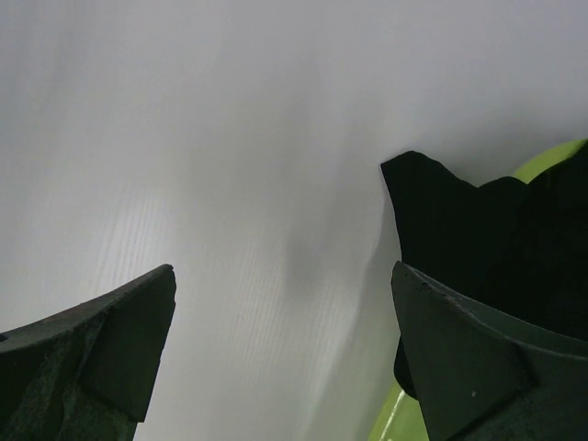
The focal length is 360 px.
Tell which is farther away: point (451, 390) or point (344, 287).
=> Out of point (451, 390) and point (344, 287), the one further from the camera is point (344, 287).
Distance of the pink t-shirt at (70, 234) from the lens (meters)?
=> I can't see the pink t-shirt here.
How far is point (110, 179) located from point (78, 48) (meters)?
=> Straight-line distance, point (110, 179) to point (78, 48): 0.120 m.
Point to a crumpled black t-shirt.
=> (459, 220)
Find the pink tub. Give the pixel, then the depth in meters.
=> I don't see the pink tub anywhere in the frame.
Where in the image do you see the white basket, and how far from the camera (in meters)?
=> There isn't a white basket in this view.
